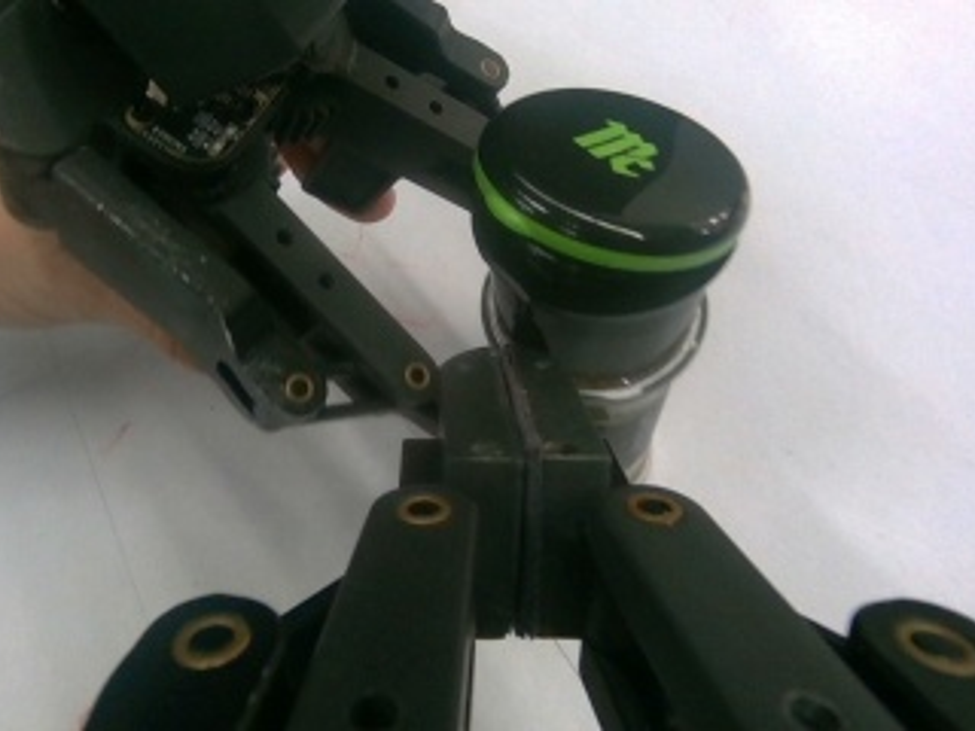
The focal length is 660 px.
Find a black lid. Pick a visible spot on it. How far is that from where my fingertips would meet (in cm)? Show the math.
Where the fingertips would meet: pixel (490, 403), depth ≈ 11.2 cm
Black lid: pixel (610, 181), depth ≈ 9.4 cm
Ahead = object depth − fingertip depth = 9.4 − 11.2 = -1.8 cm
Right of the fingertips ≈ 1.6 cm
Down from the fingertips ≈ -3.3 cm
Straight-line distance = √(ahead² + right² + down²) = √((-1.8)² + 1.6² + (-3.3)²) = 4.1 cm
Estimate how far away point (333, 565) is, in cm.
18.5
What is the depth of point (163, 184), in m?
0.106
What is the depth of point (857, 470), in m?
0.179
